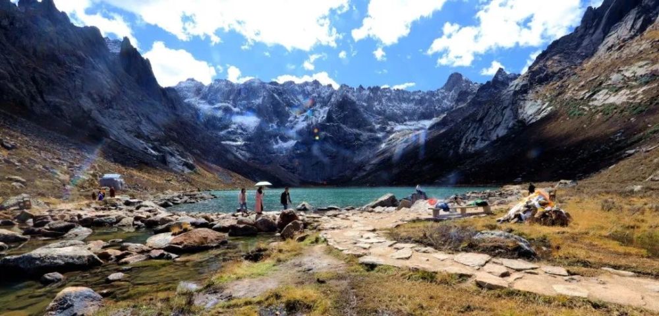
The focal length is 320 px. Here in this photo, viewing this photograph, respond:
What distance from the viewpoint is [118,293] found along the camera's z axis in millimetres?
10047

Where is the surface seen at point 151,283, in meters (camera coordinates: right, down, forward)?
(-6.16, 4.34, 11.08)

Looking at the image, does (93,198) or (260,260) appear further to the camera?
(93,198)

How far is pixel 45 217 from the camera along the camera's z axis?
23719 millimetres

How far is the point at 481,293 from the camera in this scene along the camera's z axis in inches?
285

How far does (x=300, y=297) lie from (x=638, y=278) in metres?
8.38

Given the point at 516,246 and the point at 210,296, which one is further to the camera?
the point at 516,246

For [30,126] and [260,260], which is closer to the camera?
[260,260]

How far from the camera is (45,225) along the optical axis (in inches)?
843

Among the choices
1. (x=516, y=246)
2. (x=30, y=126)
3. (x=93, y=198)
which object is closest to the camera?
(x=516, y=246)

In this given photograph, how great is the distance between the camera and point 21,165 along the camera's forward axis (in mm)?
41125

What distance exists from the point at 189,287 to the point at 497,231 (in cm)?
1159

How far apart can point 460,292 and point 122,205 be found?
41359 mm

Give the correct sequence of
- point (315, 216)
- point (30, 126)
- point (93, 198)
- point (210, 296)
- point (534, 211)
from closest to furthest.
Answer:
point (210, 296)
point (534, 211)
point (315, 216)
point (93, 198)
point (30, 126)

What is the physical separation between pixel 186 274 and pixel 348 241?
6524 millimetres

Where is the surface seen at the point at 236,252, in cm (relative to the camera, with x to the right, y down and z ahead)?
(-441, 452, 1523)

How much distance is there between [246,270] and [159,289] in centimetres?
280

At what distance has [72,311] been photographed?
823cm

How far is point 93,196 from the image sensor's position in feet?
136

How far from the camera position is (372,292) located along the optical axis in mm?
7750

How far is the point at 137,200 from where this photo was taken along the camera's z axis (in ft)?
142

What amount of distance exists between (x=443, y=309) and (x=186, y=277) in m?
9.18

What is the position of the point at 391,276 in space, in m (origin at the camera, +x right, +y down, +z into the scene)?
(1.72, 3.30, 8.93)
